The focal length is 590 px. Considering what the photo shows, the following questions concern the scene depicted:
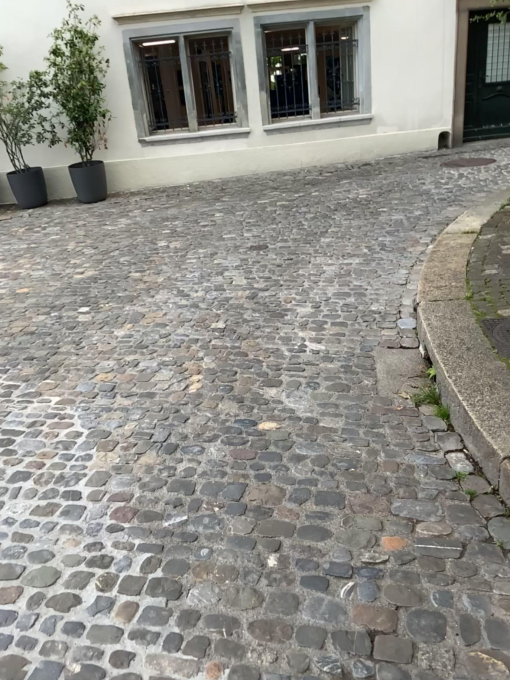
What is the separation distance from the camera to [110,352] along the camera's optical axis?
375 centimetres

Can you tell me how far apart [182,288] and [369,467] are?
258cm

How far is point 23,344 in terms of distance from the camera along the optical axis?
4067 millimetres

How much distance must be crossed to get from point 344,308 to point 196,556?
2333mm

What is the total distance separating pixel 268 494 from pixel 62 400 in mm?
1445

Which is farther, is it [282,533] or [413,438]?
[413,438]

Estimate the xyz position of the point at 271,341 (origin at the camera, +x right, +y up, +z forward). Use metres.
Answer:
(0.10, -0.01, 3.68)

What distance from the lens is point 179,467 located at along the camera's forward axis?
2570 millimetres

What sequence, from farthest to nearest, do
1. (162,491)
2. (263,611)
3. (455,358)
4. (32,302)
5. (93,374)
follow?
(32,302) > (93,374) > (455,358) > (162,491) > (263,611)

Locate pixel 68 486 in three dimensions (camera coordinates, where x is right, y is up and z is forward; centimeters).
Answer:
(-79, -62, 251)

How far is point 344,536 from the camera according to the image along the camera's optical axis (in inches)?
82.5

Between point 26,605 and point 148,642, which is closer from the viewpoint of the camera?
point 148,642

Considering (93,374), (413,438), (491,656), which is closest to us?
(491,656)

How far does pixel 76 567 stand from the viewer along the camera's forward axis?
6.79ft

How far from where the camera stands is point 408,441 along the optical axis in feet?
8.68

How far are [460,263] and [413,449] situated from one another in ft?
6.30

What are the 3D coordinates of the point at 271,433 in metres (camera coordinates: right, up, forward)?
(0.08, -0.44, 2.77)

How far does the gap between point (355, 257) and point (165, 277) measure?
158 cm

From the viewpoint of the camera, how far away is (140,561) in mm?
2063

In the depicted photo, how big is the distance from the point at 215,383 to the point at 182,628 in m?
1.60

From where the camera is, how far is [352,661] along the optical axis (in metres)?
1.63

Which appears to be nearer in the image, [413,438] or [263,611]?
[263,611]

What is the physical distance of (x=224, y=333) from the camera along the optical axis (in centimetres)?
384
